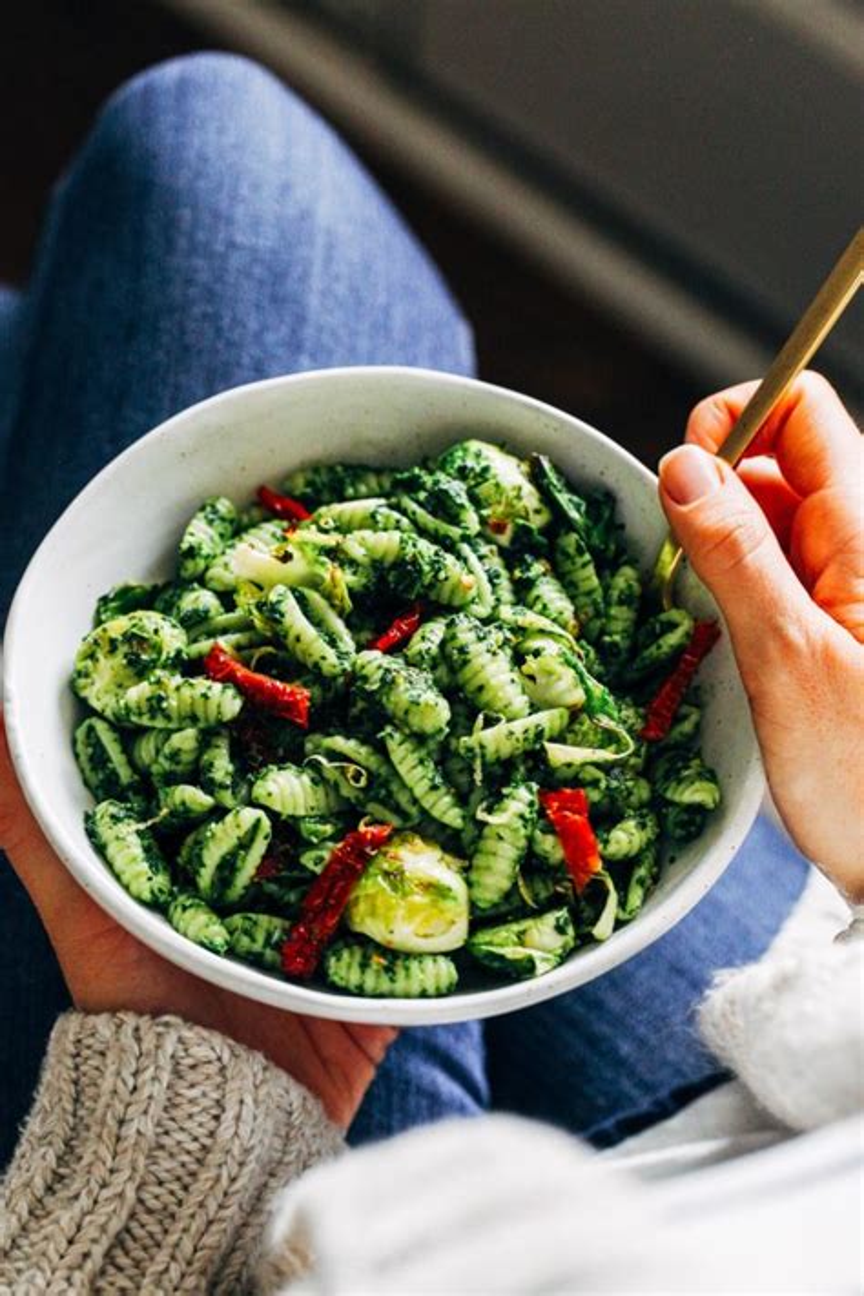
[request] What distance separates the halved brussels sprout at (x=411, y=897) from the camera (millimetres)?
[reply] 574 mm
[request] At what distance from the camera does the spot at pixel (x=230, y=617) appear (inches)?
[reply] 24.3 in
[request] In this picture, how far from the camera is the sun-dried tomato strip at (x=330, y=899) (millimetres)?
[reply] 581 mm
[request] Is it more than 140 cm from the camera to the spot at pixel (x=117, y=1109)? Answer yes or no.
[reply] no
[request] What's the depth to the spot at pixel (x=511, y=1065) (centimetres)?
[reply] 76.6 cm
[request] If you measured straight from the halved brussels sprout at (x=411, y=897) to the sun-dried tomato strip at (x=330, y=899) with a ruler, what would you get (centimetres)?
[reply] 2.3 cm
